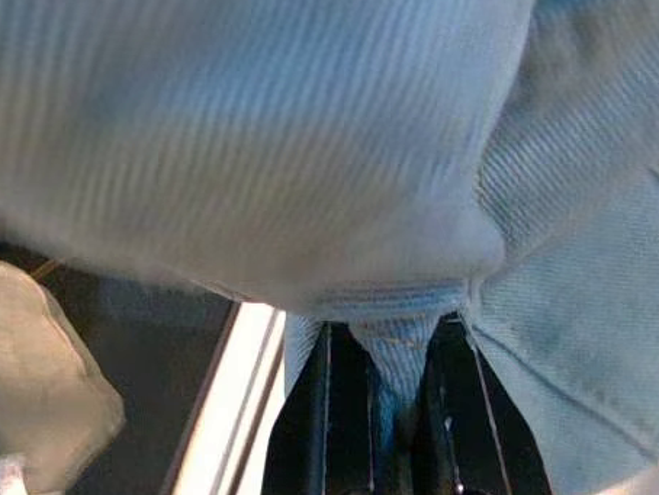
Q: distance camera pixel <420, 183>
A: Maybe 6.3 cm.
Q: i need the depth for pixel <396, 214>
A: The camera is 6.6 cm from pixel <396, 214>.
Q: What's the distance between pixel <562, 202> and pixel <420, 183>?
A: ~3.7 cm
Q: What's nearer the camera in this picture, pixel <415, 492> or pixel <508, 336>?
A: Pixel <415, 492> is closer.
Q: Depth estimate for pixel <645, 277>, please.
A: That's 11.6 cm.
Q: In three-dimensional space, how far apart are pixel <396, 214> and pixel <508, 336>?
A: The distance is about 5.5 cm.
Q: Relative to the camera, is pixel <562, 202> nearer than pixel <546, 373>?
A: yes
